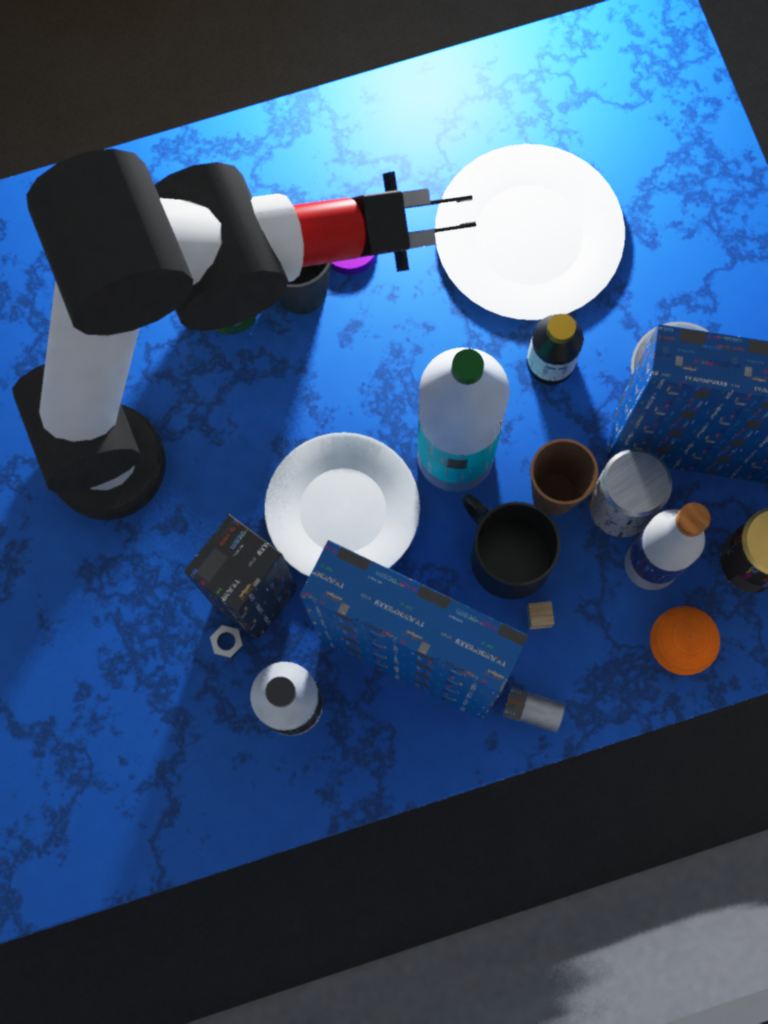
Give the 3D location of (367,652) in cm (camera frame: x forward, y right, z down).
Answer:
(138.4, -1.7, 14.4)

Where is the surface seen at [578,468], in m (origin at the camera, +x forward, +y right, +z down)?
(1.493, 0.214, -0.048)

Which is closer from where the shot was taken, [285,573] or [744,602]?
[285,573]

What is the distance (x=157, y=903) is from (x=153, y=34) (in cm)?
157.3

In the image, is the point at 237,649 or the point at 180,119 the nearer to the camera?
the point at 237,649

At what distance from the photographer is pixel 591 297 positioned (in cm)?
157.3

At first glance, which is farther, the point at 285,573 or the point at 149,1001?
the point at 149,1001

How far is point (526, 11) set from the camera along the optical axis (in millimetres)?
2546

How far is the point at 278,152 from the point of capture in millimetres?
1638

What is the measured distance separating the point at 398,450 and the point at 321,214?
1.337ft

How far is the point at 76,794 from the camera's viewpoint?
1.47 m

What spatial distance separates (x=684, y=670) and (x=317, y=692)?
0.39 m

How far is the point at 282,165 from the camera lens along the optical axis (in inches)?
64.32

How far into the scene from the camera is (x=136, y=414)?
152.9 centimetres

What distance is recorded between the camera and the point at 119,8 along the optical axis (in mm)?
2560

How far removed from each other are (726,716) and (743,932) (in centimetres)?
103.6

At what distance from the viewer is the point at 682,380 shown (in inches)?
49.97
